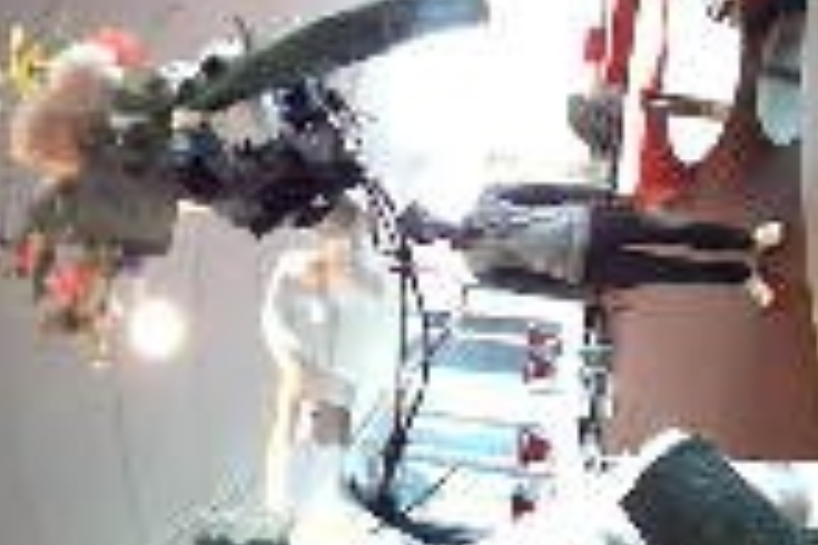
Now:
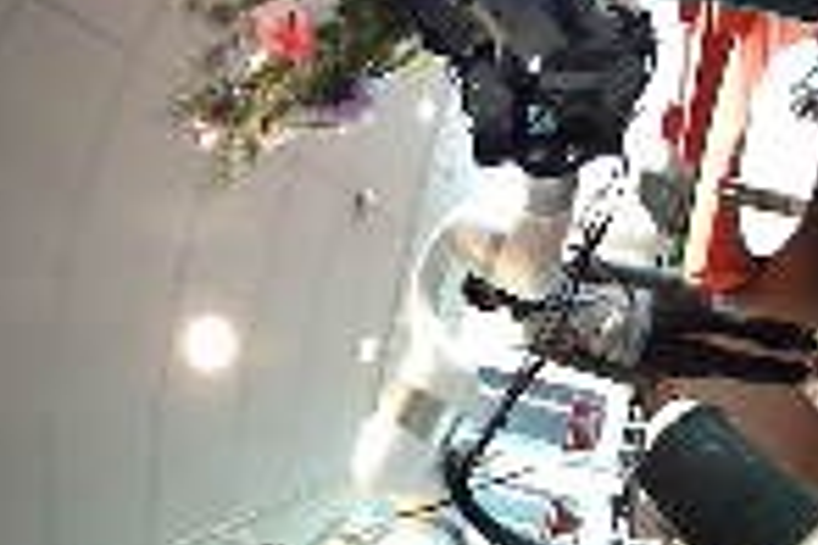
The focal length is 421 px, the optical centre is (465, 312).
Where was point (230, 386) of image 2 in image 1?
[184, 371]
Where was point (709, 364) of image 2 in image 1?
[653, 274]
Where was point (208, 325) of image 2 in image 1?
[153, 312]
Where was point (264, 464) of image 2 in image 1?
[234, 441]
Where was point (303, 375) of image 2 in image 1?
[256, 345]
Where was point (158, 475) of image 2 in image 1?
[131, 472]
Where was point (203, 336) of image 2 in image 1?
[149, 324]
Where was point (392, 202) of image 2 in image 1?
hidden
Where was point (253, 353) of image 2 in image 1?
[201, 335]
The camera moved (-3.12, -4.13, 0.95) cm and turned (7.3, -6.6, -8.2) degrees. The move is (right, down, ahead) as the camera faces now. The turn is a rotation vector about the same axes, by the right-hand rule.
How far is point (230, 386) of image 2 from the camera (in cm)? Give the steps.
Match in image 1: (184, 371)
Lens distortion: too large to triangulate
Estimated depth ≈ 223.5 cm
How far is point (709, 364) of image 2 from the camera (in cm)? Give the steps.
Match in image 1: (653, 274)
Lens distortion: too large to triangulate
Estimated depth ≈ 153.1 cm
